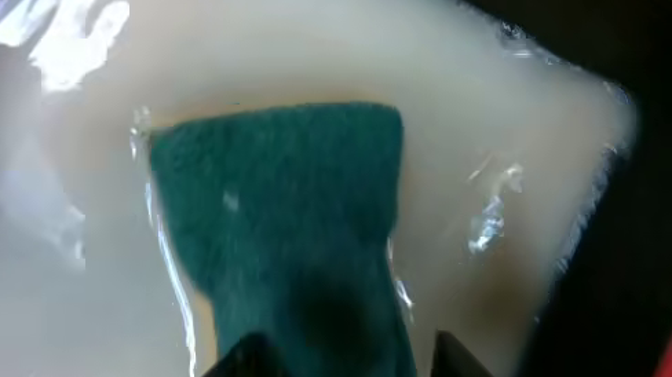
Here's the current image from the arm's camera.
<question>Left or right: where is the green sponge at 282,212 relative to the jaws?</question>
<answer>I'd say left.</answer>
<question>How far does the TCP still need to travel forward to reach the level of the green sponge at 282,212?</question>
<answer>About 2.3 centimetres along the axis.</answer>
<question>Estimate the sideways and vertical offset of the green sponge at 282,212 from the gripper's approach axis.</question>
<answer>It's 1.6 centimetres to the left and 2.3 centimetres up.</answer>
